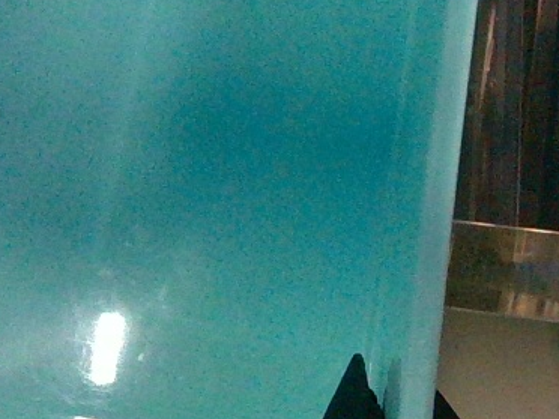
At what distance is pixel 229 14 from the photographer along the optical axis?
0.629 feet

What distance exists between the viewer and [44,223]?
7.58 inches

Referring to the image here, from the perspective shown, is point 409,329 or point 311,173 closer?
point 409,329

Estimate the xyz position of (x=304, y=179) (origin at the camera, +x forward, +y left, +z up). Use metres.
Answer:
(0.178, -0.008, 0.009)

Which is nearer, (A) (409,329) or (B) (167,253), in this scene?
(A) (409,329)

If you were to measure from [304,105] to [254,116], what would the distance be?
15mm

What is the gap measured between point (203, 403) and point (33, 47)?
0.412 ft

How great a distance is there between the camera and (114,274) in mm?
185

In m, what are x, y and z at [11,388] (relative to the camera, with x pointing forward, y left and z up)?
(0.183, 0.079, -0.053)

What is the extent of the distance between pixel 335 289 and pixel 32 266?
0.308 ft

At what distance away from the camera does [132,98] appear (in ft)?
0.64

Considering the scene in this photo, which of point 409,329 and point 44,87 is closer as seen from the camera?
point 409,329

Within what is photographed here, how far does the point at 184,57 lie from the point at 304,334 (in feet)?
0.30

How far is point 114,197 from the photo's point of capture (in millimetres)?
190

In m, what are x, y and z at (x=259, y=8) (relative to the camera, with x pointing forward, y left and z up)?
(0.190, 0.006, 0.062)

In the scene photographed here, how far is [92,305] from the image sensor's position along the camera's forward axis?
184 mm

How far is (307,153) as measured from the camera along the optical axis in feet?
0.59

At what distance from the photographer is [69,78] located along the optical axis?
199mm

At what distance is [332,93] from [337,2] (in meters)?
0.03

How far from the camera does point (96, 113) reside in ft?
0.64

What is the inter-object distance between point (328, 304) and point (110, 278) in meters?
0.07
